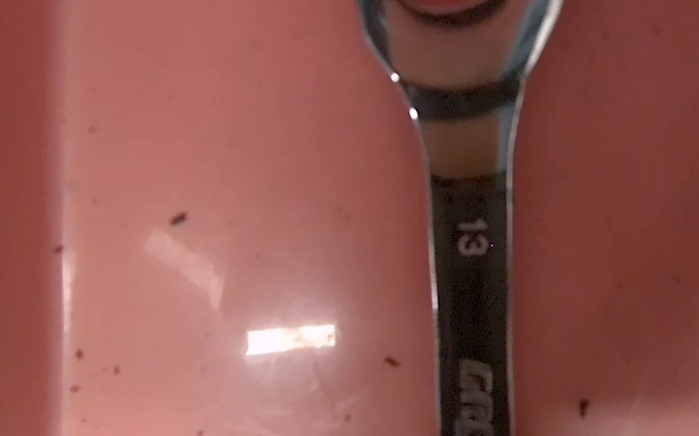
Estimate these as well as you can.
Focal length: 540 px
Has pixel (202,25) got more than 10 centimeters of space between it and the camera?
Nope.
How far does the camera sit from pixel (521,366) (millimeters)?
81 millimeters.
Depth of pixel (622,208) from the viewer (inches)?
2.7 inches.
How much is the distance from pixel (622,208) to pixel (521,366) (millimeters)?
28 millimeters.
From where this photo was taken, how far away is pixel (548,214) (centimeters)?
7.2 centimeters.
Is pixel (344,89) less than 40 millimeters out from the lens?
Nope.
